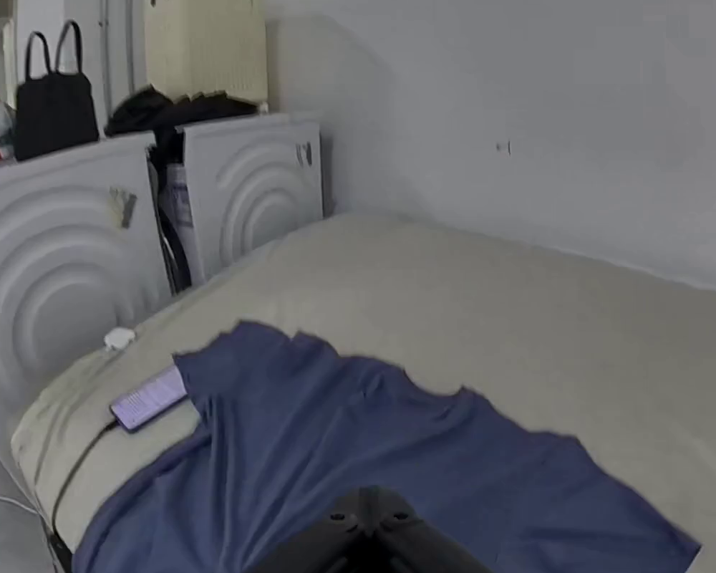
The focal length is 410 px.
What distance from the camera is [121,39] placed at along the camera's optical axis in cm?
138.1

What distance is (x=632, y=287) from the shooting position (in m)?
0.785

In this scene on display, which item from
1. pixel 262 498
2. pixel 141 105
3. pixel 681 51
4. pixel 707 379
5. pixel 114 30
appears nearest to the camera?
pixel 262 498

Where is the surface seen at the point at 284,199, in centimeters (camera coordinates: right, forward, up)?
(-23.2, 126.0, 27.6)

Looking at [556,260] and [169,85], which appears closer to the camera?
[556,260]

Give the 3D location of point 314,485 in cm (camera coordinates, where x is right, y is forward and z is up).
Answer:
(-4.6, 38.4, -20.4)

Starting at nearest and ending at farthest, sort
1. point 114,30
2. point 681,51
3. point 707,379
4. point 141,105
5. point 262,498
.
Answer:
point 262,498 < point 707,379 < point 681,51 < point 141,105 < point 114,30

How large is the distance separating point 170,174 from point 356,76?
0.763 metres

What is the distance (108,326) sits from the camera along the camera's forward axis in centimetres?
81.6

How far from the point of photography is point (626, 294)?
75.1 cm

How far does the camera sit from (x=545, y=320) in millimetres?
660

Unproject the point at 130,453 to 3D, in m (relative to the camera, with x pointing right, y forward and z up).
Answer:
(-0.280, 0.420, -0.199)

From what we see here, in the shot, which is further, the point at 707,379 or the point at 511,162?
the point at 511,162

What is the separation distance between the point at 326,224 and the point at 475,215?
0.498 m

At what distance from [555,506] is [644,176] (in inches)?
40.27

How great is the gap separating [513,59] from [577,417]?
41.13 inches

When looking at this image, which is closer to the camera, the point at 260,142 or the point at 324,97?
the point at 260,142

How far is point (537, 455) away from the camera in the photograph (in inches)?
15.75

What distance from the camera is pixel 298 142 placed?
125.7cm

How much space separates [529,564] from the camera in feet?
0.937

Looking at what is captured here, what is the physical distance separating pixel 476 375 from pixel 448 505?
0.706 ft

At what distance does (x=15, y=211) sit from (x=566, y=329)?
102.3cm

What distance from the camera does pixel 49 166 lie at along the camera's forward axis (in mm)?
626
